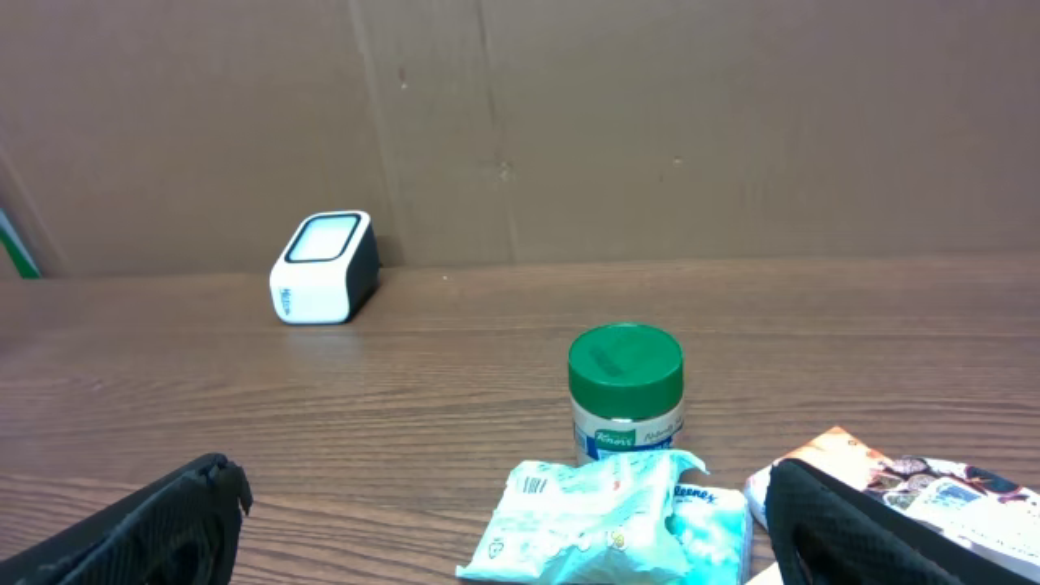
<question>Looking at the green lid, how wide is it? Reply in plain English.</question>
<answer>From the image, the width of the green lid is estimated at 6.0 centimeters.</answer>
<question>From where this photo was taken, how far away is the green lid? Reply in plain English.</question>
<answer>The photo places the green lid at a depth of 29.8 centimeters.</answer>
